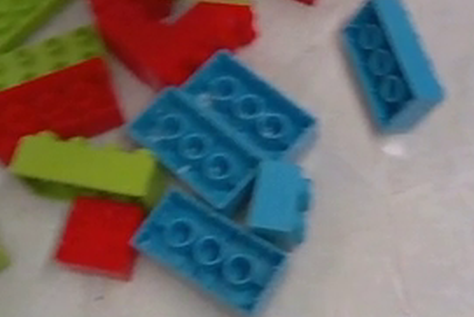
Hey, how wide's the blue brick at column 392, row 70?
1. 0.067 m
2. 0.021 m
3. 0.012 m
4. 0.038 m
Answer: 4
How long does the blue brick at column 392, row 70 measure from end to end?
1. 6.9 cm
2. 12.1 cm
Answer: 1
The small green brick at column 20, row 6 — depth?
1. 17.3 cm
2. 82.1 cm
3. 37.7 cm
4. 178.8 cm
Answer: 3
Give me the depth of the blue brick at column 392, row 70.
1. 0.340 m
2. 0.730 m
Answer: 1
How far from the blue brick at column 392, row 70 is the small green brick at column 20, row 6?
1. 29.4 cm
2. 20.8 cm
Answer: 2
